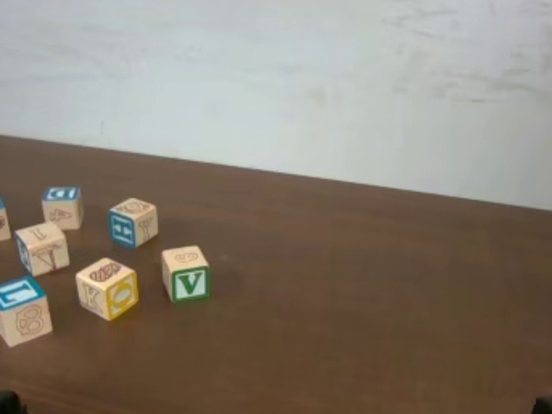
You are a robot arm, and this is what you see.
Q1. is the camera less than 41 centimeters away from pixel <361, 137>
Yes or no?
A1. No.

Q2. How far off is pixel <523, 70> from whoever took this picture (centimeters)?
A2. 54.3 centimeters.

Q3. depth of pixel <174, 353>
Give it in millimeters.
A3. 349 millimeters.

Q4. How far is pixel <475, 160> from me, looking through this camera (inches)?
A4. 23.3 inches.

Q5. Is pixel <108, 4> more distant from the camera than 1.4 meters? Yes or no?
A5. No.

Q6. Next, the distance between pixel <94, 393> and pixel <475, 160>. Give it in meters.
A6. 0.468 meters.

